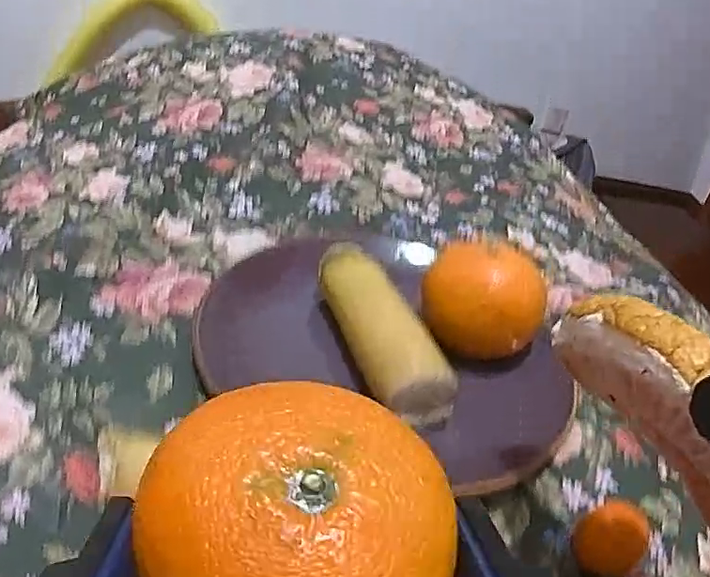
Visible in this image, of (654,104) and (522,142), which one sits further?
(654,104)

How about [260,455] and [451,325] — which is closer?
[260,455]

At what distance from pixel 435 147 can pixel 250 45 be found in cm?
23.3

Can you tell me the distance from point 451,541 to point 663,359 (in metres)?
0.09

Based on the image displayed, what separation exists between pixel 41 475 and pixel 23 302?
0.329ft

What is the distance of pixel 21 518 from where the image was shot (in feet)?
0.57

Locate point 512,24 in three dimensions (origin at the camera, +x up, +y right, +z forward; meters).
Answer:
(0.774, 0.467, 1.524)

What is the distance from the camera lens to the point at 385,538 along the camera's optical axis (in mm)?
86

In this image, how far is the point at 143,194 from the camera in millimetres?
371

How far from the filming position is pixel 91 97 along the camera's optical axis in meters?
0.54

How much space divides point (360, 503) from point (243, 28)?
145.9cm

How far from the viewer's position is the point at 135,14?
1213mm

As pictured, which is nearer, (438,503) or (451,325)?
(438,503)

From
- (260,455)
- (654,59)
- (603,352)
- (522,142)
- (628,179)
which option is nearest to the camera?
(260,455)

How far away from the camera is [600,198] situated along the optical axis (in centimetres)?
204.6

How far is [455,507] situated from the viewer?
0.10 metres

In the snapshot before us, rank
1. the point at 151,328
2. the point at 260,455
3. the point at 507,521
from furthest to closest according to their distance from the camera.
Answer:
the point at 151,328 → the point at 507,521 → the point at 260,455

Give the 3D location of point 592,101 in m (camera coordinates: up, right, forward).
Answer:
(0.645, 0.803, 1.769)

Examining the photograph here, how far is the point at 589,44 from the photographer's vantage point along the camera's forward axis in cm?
162.2

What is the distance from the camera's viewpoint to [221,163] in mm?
444

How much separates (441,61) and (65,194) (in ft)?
4.47

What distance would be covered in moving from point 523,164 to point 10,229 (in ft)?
1.60

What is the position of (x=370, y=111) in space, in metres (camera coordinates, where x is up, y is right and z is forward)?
(0.181, 0.018, 0.573)
